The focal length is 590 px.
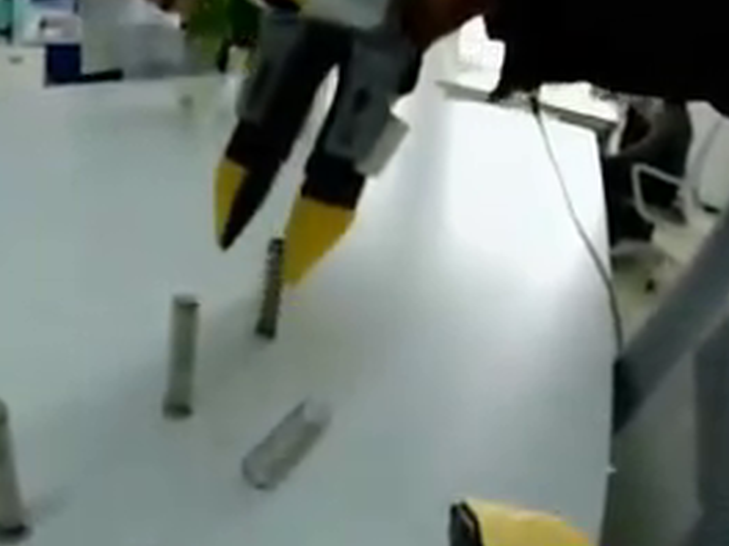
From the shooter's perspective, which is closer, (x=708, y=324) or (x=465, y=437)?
(x=465, y=437)

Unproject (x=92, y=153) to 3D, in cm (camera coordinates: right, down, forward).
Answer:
(-34.5, -15.5, 68.2)

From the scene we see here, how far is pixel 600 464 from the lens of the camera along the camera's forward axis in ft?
0.910

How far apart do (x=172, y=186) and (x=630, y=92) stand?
459mm

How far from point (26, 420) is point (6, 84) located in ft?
10.012

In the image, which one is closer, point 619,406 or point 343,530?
point 343,530

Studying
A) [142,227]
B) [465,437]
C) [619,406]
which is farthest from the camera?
[142,227]

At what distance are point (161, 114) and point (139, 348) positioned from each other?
2.674 ft

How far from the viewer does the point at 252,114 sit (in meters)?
0.287

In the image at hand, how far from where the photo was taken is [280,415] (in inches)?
10.73

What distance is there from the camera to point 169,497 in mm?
207

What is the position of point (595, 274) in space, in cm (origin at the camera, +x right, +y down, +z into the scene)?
(22.7, 0.4, 54.1)

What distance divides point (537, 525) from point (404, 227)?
1.574 feet

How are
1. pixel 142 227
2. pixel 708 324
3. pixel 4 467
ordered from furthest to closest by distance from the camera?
1. pixel 142 227
2. pixel 708 324
3. pixel 4 467

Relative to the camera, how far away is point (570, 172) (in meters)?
1.037

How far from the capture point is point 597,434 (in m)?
0.302

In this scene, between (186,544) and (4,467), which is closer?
(4,467)

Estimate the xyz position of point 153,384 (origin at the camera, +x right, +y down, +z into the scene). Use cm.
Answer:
(-10.2, 5.6, 27.1)

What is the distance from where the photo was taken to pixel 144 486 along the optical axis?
0.684 feet

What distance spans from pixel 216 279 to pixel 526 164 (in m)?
0.792

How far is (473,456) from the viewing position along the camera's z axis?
269 mm

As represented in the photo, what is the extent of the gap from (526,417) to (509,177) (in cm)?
64.0

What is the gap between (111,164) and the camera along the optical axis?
63.9 centimetres
